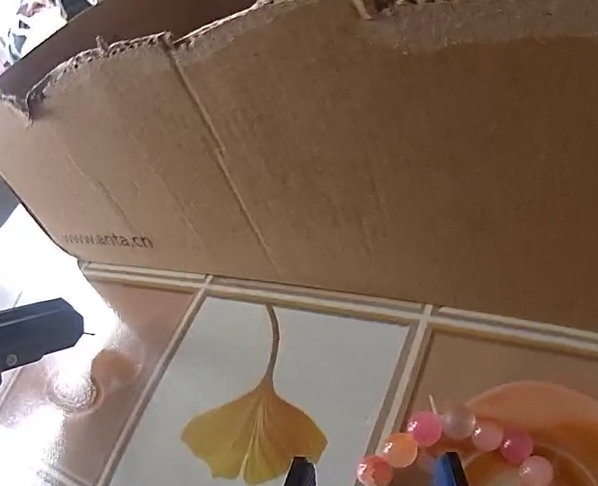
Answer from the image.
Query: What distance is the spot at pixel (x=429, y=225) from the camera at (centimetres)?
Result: 13cm
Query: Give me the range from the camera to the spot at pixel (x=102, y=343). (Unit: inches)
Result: 8in
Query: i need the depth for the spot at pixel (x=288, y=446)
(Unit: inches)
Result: 6in
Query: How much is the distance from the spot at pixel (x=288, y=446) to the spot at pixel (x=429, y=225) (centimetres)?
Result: 8cm
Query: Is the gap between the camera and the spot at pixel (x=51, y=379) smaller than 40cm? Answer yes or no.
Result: yes
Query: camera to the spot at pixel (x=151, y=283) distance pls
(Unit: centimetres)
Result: 22cm
